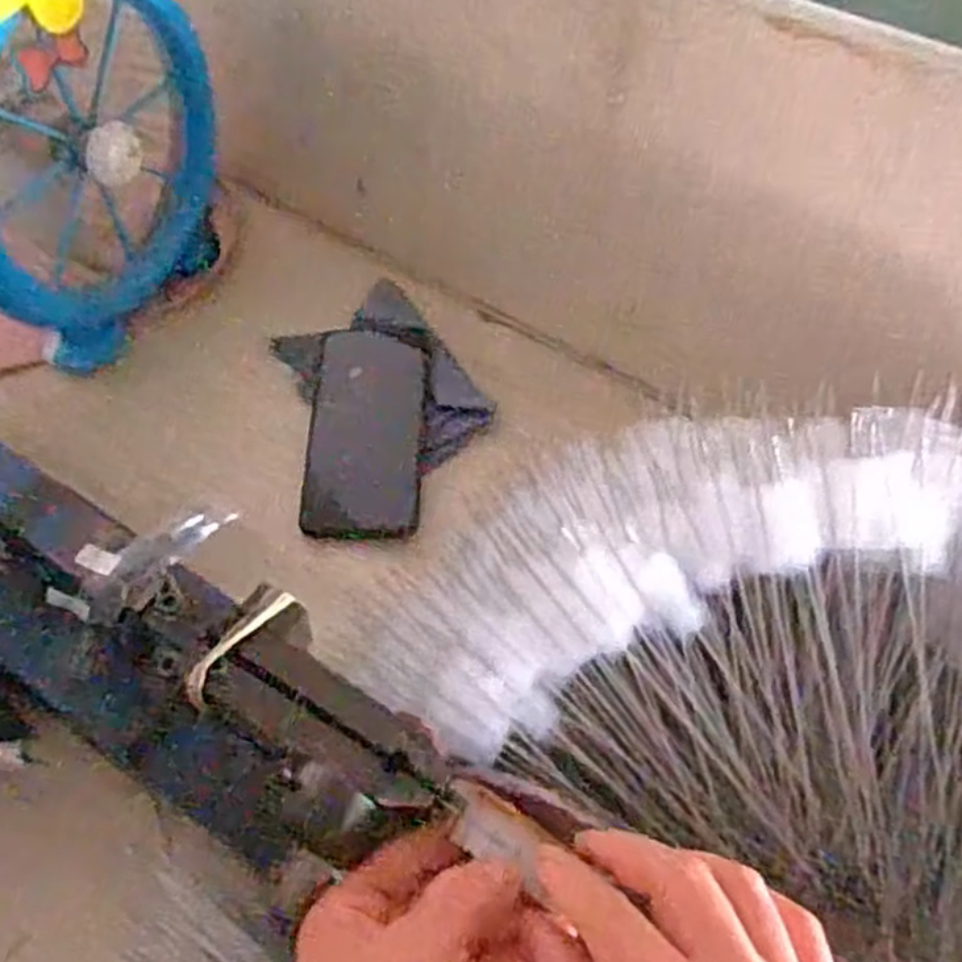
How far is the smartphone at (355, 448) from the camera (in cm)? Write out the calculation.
Opposite edges: (374, 330), (357, 542)
Real size across the view ≈ 14.3 cm
Apparent size = √((374 - 357)² + (542 - 330)²) = 213 px
Focal length ≈ 940 px
Depth = focal length · real size / apparent size = 940 · 14.3 / 213 = 63.1 cm
